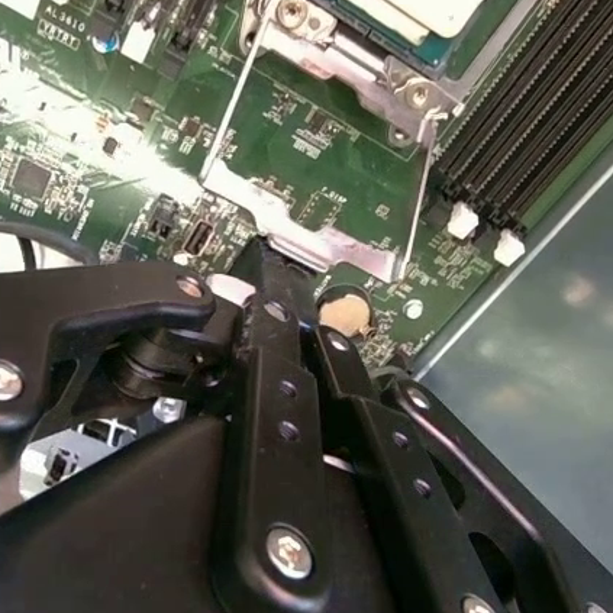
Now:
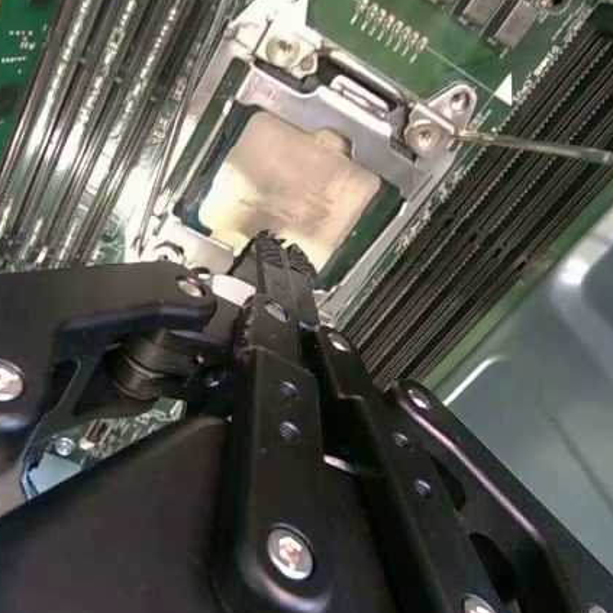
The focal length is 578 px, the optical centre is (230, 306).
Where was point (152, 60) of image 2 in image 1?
out of view
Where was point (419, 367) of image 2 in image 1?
[549, 166]
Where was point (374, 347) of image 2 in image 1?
[504, 138]
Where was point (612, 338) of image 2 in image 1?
out of view
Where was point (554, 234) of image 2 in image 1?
out of view
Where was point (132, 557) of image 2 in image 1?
on the gripper
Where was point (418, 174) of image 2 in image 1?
out of view
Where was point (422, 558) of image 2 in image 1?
on the gripper
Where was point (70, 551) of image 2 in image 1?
on the gripper
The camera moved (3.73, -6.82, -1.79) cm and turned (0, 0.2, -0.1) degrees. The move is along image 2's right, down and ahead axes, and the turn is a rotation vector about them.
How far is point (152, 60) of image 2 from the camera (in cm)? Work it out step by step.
In image 1: out of view, so can't triangulate
Depth by eye ≈ 15.3 cm
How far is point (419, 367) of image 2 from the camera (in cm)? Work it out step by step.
In image 1: (549, 166)
Lens distortion: small
Without the rotation = (549, 166) rotated by (0, -0.2, 0.1) degrees = (547, 167)
Shift in y = 167 − 367 = -200 px
Pixels from centre = 167 − 306 = -139 px
Depth = (focal length × move down − pixels from centre × move ahead) / shift = (578 × (-6.82) − (-139) × (-1.79)) / (-200) = (-3941.96 − 248.81) / (-200) = -4190.77 / (-200) = 21.0 cm
